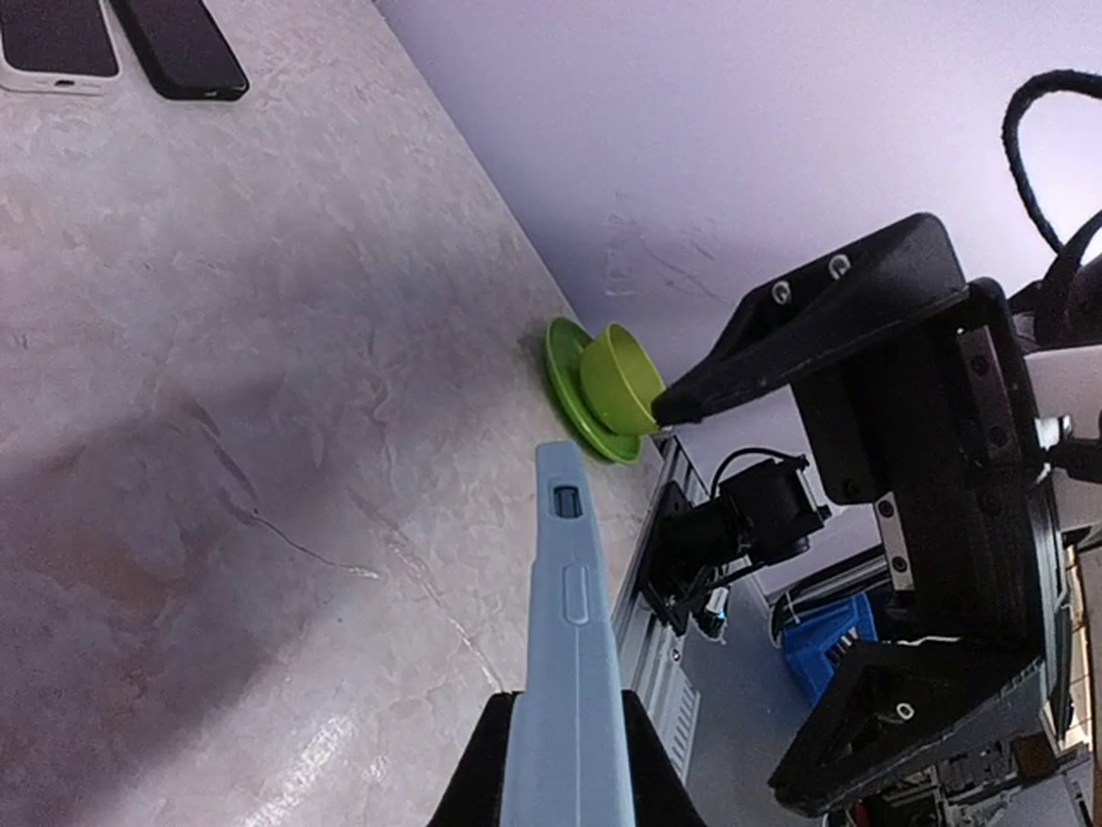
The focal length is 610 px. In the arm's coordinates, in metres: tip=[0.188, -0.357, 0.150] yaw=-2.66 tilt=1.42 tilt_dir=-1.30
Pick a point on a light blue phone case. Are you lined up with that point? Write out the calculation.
Light blue phone case: pixel (569, 655)
Where the gripper would land if lowered vertically: (207, 779)
Error right in the image ≈ -0.020 m (measured in the arm's xy plane; from this camera angle, the point appears right of the landing spot)
Error up in the image ≈ -0.002 m
Image right, in the arm's axes = (cos(yaw), sin(yaw)) = (cos(-2.66), sin(-2.66)) = (-0.886, -0.463)
Image up, in the arm's axes = (-sin(yaw), cos(yaw)) = (0.463, -0.886)
Move = error right · image right + error up · image up = -0.020 · (-0.886, -0.463) + (-0.002) · (0.463, -0.886) = (0.017, 0.011) m
New position = tip + move = (0.188, -0.357) + (0.017, 0.011) = (0.205, -0.346) m
Length of the move = √(0.017² + 0.011²) = 0.02025 m
Lined up (within 0.02 m)? 0.02025 ≥ 0.02, so no
